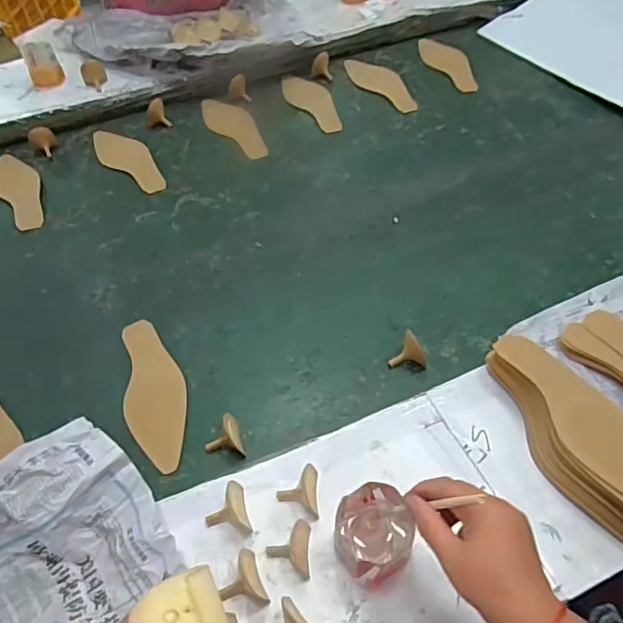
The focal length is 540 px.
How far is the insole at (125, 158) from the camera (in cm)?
102.1
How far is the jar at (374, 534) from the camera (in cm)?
51.0
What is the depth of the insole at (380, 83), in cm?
115.0
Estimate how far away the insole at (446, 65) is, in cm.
118.1
